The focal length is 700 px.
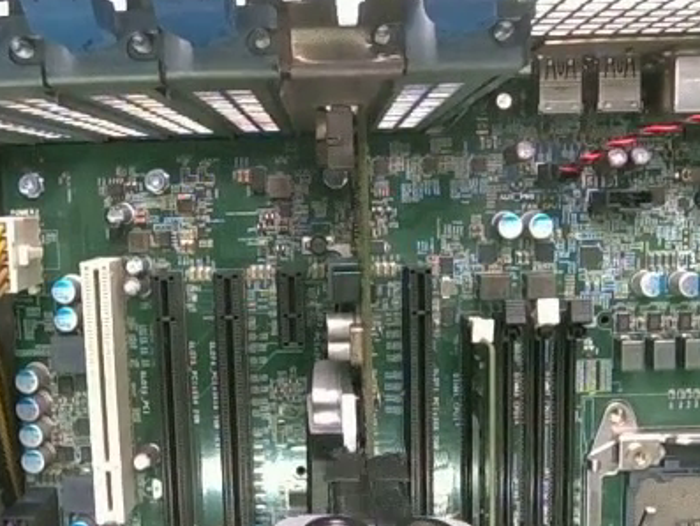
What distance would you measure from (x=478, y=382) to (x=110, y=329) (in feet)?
0.387

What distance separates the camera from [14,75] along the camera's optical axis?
0.384ft

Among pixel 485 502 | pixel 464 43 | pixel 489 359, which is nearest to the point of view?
pixel 464 43

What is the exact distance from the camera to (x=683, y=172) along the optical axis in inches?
9.09

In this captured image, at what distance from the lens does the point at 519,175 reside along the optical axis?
230 millimetres

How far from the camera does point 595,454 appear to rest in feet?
0.777

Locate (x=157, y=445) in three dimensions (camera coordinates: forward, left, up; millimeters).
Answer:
(233, 65, -62)

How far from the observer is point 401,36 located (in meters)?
0.118

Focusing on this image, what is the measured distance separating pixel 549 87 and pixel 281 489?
15.7 cm

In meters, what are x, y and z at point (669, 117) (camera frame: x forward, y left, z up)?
(0.209, -0.095, 0.043)

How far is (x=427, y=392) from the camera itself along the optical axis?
0.759 feet

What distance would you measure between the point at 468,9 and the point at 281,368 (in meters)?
0.151

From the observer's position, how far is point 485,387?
0.710ft

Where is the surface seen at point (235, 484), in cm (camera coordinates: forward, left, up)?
(23.5, 3.9, -7.6)

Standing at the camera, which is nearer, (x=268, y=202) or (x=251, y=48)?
(x=251, y=48)

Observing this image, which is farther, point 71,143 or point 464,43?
point 71,143

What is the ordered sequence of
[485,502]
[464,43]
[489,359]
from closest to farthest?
[464,43] → [489,359] → [485,502]

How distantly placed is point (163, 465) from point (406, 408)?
0.085m

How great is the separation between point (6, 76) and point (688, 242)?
0.208 metres

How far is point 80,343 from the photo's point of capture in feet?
0.737

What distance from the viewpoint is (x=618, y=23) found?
0.583 ft

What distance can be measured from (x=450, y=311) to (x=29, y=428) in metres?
0.145
